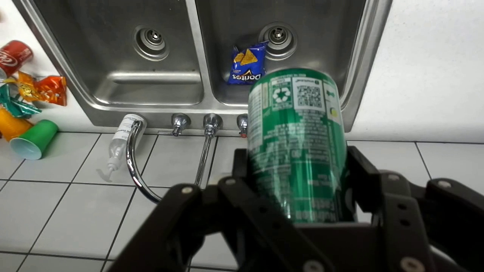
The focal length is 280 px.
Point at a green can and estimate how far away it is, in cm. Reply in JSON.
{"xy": [297, 147], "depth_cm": 13.7}
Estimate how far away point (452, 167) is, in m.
0.744
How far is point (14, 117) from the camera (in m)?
0.875
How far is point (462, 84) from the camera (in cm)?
64.8
